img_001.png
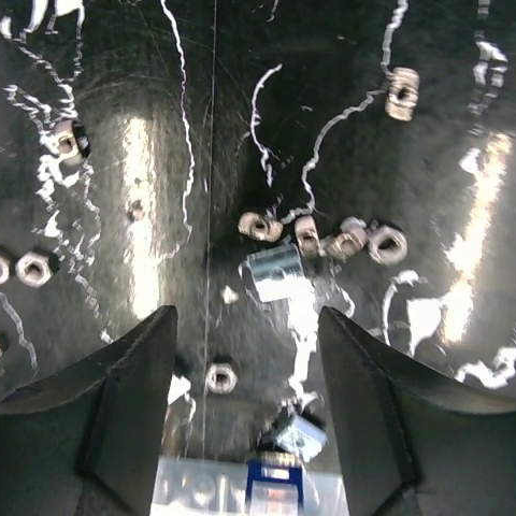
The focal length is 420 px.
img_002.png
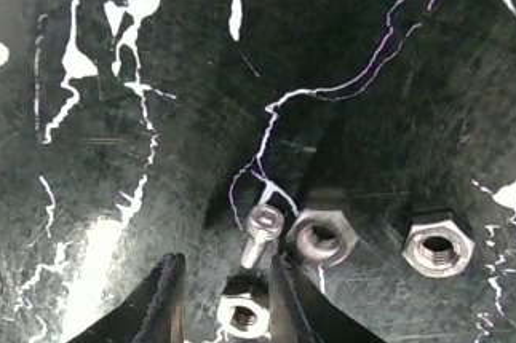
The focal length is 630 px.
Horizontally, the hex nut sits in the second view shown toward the right.
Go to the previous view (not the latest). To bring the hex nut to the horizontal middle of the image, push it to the right.
